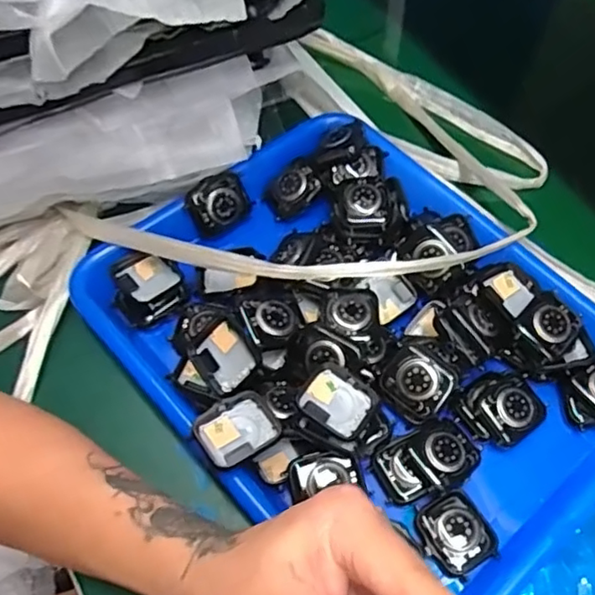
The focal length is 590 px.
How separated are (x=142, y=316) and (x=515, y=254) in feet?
0.82

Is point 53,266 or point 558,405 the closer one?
point 558,405

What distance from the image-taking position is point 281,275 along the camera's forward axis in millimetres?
374

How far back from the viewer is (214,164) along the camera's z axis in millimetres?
428

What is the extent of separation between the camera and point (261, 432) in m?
0.33

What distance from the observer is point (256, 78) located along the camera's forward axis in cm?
41.2

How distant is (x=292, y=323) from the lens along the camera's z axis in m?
0.38

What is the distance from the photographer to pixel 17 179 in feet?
1.29

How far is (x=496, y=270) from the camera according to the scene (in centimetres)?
39.0

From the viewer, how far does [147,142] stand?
1.348 feet

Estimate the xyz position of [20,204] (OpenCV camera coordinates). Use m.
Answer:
(-0.169, -0.055, 0.403)

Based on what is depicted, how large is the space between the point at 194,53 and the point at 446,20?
931mm

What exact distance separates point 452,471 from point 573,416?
9.1 centimetres

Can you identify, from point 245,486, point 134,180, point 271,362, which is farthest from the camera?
point 134,180

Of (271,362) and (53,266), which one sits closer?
(271,362)

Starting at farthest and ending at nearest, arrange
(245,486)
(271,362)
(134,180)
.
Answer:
(134,180), (271,362), (245,486)

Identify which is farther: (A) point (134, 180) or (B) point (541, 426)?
(A) point (134, 180)

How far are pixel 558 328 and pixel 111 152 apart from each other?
0.30 meters

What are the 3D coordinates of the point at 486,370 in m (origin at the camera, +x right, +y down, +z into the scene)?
(0.124, 0.048, 0.367)

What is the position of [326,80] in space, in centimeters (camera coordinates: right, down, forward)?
(3.1, -19.6, 57.3)

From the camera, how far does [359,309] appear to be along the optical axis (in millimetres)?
371

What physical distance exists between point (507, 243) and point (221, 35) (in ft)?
0.72

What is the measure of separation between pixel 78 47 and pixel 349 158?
0.18m
